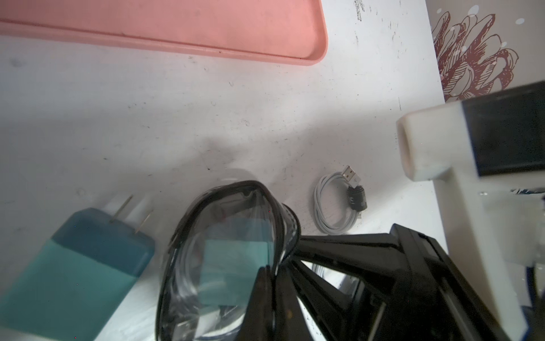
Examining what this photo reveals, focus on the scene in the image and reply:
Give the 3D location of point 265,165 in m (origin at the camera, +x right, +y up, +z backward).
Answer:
(-0.005, 0.001, -0.173)

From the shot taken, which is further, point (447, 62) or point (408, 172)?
point (447, 62)

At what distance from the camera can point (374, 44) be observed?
29.6 cm

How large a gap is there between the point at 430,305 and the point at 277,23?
0.746ft

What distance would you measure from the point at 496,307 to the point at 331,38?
261 millimetres

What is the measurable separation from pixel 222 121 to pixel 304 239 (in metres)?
0.104

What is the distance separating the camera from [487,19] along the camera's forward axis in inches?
16.34

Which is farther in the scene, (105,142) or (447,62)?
(447,62)

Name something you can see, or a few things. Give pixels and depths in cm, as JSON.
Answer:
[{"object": "teal adapter", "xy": [77, 266], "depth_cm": 8.6}]

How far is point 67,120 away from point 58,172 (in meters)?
0.027

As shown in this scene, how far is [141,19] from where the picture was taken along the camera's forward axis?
0.128 metres

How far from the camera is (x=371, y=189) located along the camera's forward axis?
25.7 centimetres

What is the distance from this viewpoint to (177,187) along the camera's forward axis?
0.134 m

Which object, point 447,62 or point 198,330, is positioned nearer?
point 198,330

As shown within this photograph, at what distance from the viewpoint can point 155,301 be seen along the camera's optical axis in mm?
122

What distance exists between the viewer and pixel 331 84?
232 millimetres

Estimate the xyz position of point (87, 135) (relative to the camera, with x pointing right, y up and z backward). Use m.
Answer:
(-0.107, 0.017, -0.111)

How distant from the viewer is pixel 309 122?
8.13 inches
